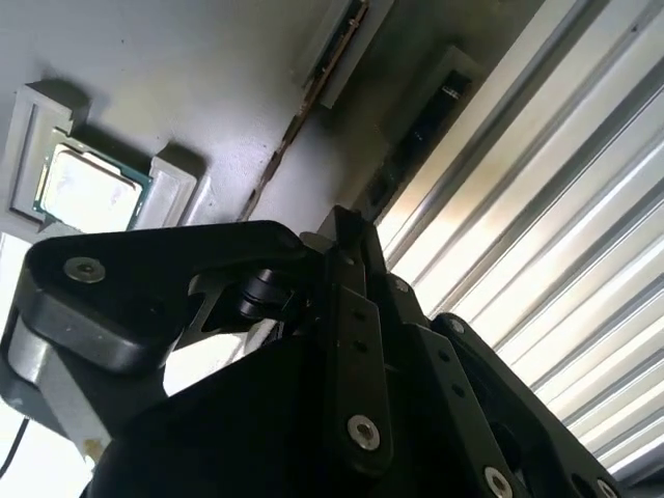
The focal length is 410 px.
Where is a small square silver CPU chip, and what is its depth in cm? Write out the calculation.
Location: (86, 192)
Edge pixels: (44, 172), (133, 214)
Size in pixels = √((133 − 44)² + (214 − 172)²) = 98 px
True size ≈ 3.5 cm
Distance from the camera = focal length × true size / size in pixels = 410 × 3.5 / 98 = 14.6 cm
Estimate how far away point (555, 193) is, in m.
0.173
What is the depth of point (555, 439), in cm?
8.4
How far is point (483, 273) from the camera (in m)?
0.193
